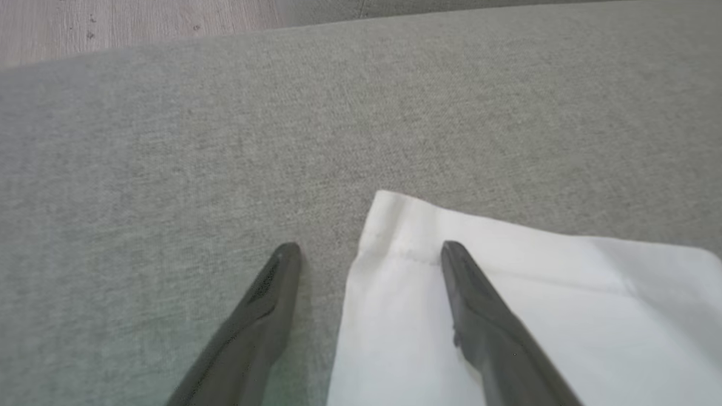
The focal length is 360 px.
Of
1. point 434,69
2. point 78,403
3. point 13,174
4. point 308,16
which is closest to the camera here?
point 78,403

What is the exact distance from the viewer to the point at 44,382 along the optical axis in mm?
88

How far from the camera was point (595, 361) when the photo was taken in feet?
0.310

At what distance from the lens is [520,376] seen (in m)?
0.064

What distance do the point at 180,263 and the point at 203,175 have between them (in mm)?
30

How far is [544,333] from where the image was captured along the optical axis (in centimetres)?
9.8

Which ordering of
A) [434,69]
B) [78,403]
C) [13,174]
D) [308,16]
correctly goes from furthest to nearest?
[308,16], [434,69], [13,174], [78,403]

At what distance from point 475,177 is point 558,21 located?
4.40 inches

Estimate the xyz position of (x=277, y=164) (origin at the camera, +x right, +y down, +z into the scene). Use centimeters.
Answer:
(-2.8, -1.3, 12.1)

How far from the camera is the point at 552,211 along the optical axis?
11.9 cm

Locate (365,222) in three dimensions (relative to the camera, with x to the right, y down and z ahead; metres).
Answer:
(0.001, 0.006, 0.113)

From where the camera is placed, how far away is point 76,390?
0.288 feet

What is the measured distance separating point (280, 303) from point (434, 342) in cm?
4.2

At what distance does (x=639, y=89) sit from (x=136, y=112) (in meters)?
0.199

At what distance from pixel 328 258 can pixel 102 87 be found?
0.353ft

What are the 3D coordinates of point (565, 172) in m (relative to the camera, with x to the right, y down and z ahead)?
(0.073, -0.011, 0.127)

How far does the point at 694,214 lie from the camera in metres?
0.121

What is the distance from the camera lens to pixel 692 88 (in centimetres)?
15.2

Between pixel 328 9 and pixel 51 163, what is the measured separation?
24.5 centimetres

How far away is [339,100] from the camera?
0.138 m

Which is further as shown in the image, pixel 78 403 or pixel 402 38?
pixel 402 38

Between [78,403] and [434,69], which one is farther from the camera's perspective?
[434,69]

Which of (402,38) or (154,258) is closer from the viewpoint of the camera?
(154,258)
